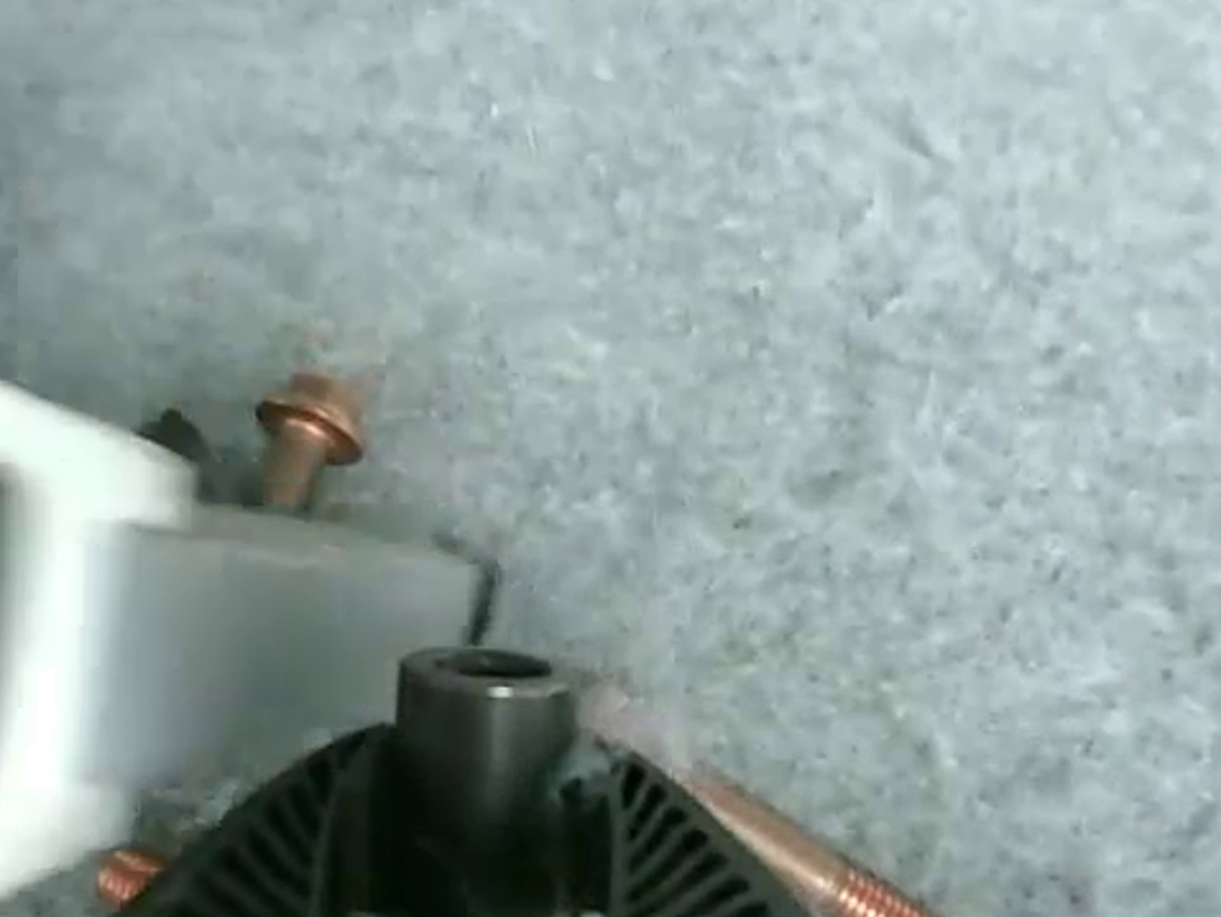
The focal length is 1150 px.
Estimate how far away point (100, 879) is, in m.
0.167
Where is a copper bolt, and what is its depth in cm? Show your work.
Location: (312, 417)
Edge pixels: (309, 374), (309, 494)
Size in the image = 494 − 374 = 120 px
Physical size ≈ 2.1 cm
Depth = focal length × physical size / size in the image = 1150 × 2.1 / 120 = 20.1 cm
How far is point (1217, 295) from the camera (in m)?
0.227
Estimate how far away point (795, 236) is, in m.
0.234
